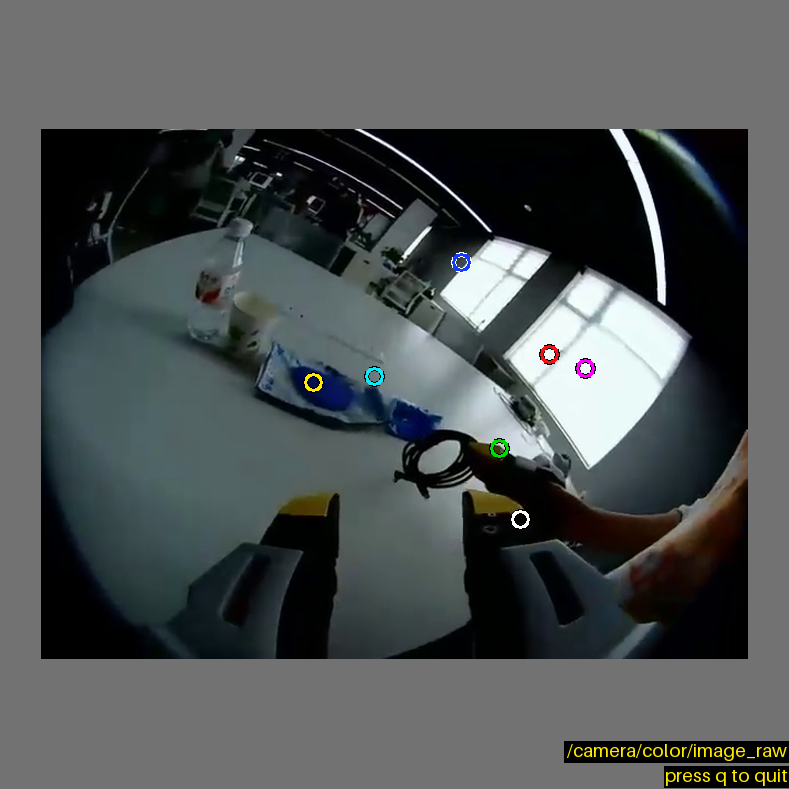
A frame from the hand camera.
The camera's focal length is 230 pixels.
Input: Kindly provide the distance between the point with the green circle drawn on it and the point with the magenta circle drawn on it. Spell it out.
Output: Ninety-six inches
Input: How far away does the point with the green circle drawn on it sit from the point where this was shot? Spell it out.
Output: Eleven inches
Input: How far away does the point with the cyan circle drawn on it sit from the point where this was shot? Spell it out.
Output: Twenty inches
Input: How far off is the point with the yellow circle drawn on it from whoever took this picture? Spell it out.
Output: Thirteen inches
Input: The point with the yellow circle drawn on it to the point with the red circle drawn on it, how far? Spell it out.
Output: One hundred eight inches
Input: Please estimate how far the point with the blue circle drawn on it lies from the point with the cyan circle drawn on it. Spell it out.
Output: One hundred eighty-eight inches
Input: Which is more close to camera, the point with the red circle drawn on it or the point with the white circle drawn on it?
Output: The point with the white circle drawn on it
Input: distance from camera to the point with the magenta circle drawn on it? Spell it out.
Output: Seventy-four inches
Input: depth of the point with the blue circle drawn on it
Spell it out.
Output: One hundred sixty-seven inches
